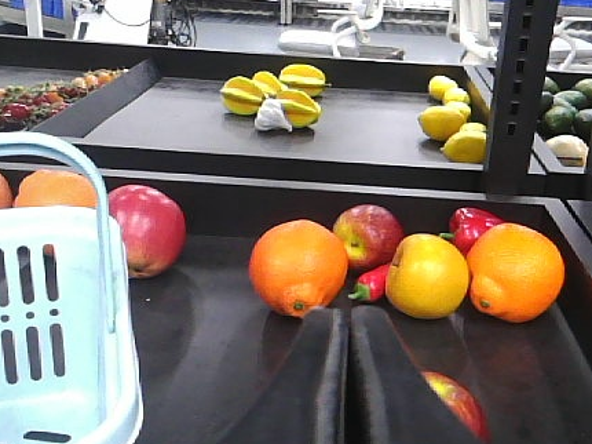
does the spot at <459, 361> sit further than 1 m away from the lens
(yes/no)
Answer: no
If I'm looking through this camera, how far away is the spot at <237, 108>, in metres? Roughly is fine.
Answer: 1.32 m
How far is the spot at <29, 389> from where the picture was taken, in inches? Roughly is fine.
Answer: 22 in
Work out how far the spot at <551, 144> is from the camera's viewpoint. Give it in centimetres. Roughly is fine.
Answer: 101 cm
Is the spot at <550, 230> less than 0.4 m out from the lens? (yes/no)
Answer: no
